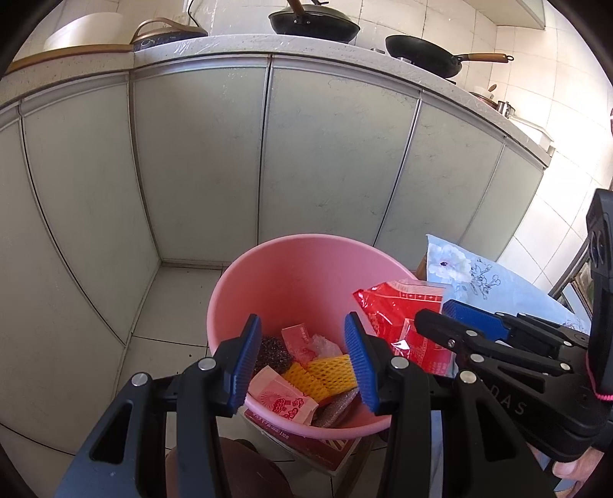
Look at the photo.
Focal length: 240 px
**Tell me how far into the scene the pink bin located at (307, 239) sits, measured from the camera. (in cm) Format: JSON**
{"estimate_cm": 28.1}

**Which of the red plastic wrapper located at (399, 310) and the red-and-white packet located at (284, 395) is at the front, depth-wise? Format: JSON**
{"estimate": "red plastic wrapper"}

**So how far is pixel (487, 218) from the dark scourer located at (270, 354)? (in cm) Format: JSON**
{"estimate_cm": 95.4}

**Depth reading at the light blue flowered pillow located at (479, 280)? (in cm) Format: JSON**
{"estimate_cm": 27.7}

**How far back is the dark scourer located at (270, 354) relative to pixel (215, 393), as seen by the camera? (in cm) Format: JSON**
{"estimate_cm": 23.5}

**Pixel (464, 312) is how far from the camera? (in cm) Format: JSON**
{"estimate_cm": 14.3}

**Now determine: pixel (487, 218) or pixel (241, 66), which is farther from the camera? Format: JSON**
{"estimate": "pixel (487, 218)"}

